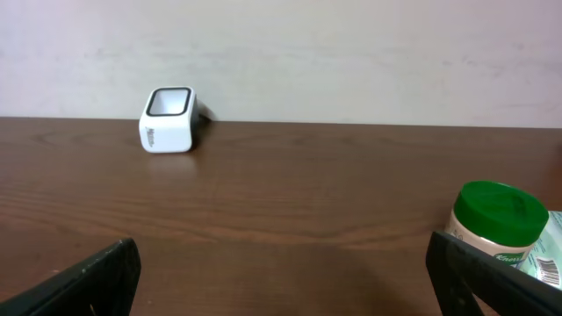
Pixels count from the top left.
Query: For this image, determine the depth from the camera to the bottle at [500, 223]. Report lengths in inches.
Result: I'd say 9.2 inches.
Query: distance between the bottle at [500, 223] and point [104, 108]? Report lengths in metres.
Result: Best guess: 0.731 metres.
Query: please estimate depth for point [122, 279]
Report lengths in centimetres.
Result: I'd say 8.4 centimetres.
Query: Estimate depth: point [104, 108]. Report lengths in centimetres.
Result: 64.4 centimetres.
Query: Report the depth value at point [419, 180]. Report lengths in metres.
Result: Close to 0.428 metres.
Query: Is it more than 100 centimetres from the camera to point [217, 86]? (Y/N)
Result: N
